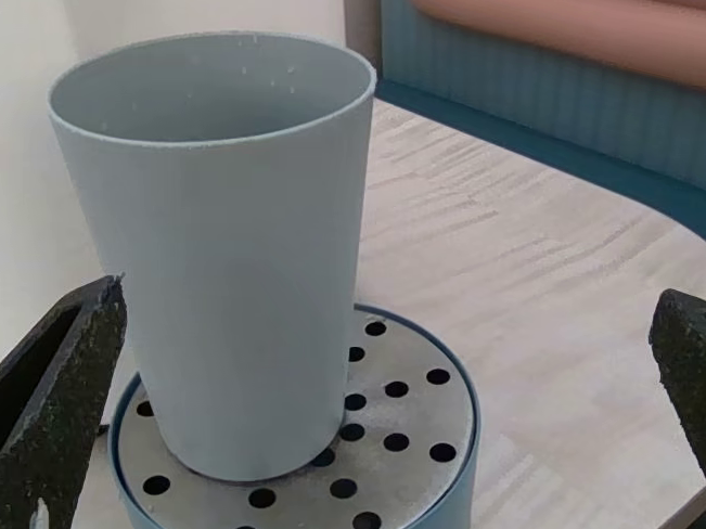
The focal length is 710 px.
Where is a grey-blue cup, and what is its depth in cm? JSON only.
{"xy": [210, 121], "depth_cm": 20.2}
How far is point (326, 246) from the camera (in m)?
0.172
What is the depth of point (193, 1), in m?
0.214
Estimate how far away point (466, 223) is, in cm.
41.9
